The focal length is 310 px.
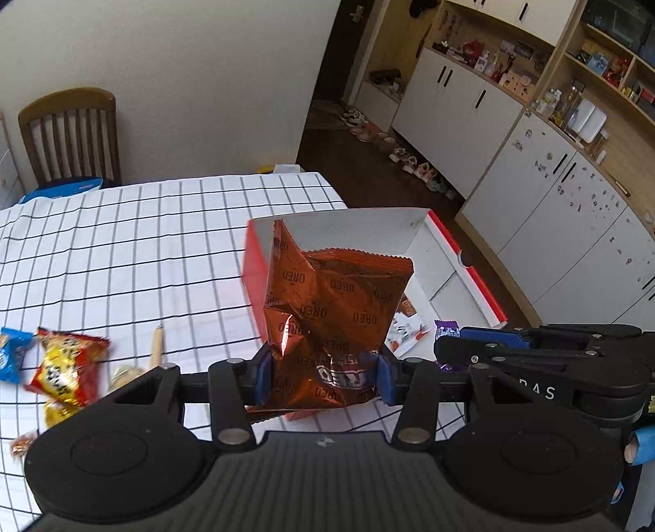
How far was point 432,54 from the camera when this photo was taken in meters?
1.747

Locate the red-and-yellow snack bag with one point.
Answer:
(66, 366)

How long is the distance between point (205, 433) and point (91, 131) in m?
1.063

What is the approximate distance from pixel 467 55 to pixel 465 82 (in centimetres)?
43.8

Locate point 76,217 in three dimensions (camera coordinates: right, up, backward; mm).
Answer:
(-415, 92, -384)

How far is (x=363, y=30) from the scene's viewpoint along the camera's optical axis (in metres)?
2.191

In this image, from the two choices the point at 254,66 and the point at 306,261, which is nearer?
the point at 306,261

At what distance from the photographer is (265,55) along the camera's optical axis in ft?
2.945

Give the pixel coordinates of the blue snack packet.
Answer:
(10, 354)

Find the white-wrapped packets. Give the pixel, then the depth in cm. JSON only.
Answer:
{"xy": [403, 332], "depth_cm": 38.3}

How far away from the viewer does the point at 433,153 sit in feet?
6.703

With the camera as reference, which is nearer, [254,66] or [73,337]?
[73,337]

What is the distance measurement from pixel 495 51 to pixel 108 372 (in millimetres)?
2655

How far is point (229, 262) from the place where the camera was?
41.9cm

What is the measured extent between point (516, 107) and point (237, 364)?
198.8 centimetres

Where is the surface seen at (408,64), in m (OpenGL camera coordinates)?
(0.787, 1.935, -2.295)

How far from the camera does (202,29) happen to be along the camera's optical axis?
0.717m

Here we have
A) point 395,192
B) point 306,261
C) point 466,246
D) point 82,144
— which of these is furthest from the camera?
point 395,192

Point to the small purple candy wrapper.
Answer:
(446, 330)

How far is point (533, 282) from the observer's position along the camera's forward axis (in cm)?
152.8

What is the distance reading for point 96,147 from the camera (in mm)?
804

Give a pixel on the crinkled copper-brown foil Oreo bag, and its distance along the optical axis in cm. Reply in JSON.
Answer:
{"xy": [334, 311], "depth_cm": 12.6}
